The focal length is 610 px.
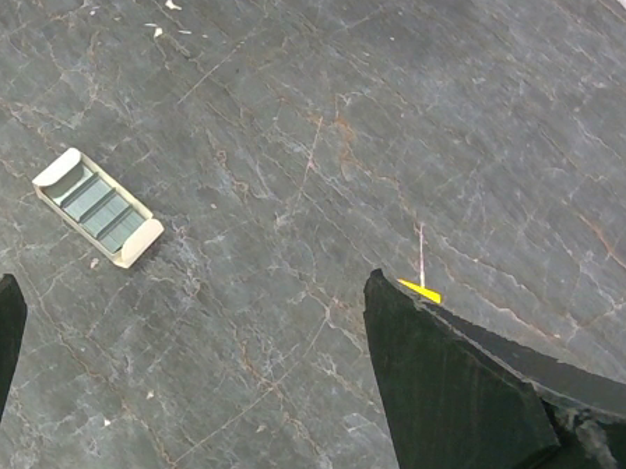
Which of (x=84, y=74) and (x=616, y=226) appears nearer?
(x=84, y=74)

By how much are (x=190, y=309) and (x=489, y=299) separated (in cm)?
17.9

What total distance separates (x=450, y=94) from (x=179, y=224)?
0.216 metres

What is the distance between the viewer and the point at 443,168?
0.406m

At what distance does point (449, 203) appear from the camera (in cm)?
39.7

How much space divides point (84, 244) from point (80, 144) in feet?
0.198

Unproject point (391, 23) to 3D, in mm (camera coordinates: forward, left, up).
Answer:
(440, -54, 150)

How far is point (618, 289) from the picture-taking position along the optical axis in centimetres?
41.9

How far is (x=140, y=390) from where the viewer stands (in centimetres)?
28.6

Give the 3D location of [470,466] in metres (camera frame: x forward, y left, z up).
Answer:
(0.100, -0.023, -0.036)

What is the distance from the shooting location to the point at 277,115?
0.375 m

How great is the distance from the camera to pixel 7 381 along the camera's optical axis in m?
0.127

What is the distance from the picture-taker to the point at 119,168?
32.4 cm

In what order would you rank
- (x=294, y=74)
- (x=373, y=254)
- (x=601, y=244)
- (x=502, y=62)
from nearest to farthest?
(x=373, y=254) < (x=294, y=74) < (x=601, y=244) < (x=502, y=62)

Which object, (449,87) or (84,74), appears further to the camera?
(449,87)

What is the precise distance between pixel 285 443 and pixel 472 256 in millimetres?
164

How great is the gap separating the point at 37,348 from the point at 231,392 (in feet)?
0.323

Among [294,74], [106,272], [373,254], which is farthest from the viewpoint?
[294,74]

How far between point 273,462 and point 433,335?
21.2 centimetres

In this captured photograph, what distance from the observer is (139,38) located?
0.360 metres

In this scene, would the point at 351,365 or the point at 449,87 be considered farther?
the point at 449,87

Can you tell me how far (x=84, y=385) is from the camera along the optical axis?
277 millimetres

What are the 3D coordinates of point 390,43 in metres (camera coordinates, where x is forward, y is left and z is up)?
(0.432, -0.051, 0.132)
